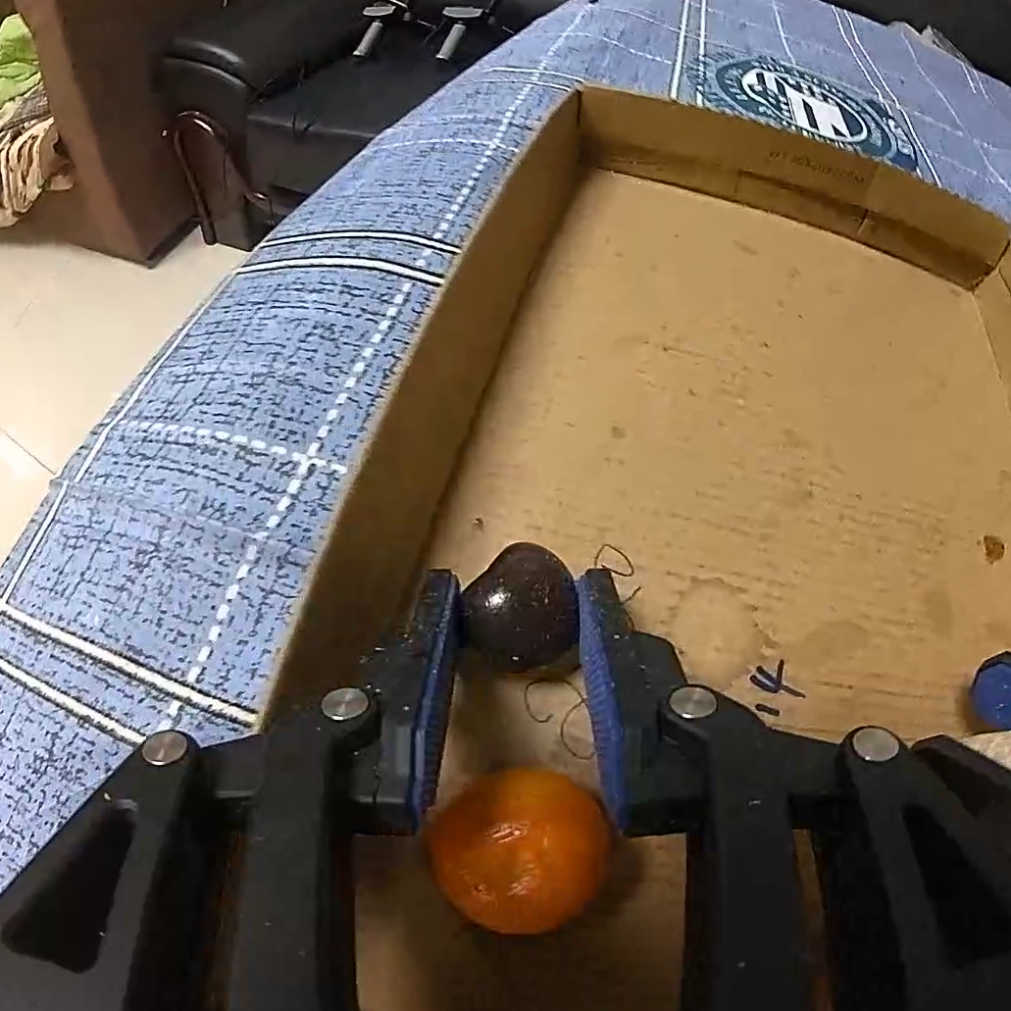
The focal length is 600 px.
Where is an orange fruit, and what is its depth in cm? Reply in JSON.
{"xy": [520, 851], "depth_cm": 8.1}
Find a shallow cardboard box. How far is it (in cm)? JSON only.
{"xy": [732, 360], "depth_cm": 17.6}
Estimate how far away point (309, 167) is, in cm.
100.4
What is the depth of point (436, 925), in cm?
9.1
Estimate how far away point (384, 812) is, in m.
0.065
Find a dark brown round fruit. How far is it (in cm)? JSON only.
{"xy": [520, 608], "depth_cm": 11.1}
